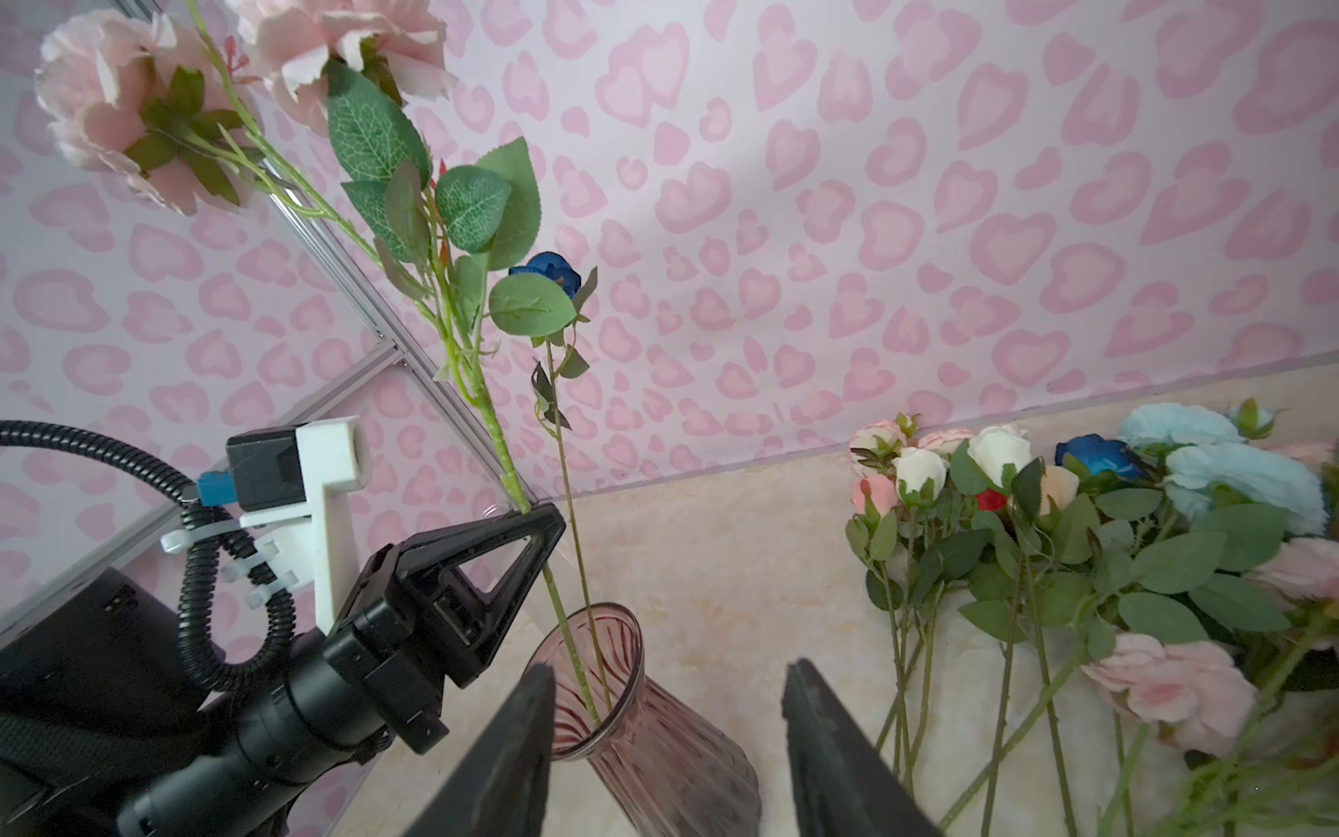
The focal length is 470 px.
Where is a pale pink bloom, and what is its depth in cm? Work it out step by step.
Pixel: (1183, 687)
Opposite edges: (1146, 723), (1203, 642)
Size in the image = √((1203 − 1146)² + (723 − 642)²) = 99 px
Actual size ≈ 5.9 cm
Depth = focal length × actual size / size in the image = 470 × 5.9 / 99 = 28.0 cm
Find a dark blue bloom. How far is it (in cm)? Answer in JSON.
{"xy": [1104, 455], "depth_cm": 40.5}
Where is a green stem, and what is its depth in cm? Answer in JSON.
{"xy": [1141, 736], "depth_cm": 30.2}
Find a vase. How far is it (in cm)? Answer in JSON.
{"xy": [681, 780], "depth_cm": 32.7}
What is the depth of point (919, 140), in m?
0.47
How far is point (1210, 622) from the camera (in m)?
0.31
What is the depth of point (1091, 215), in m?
0.46
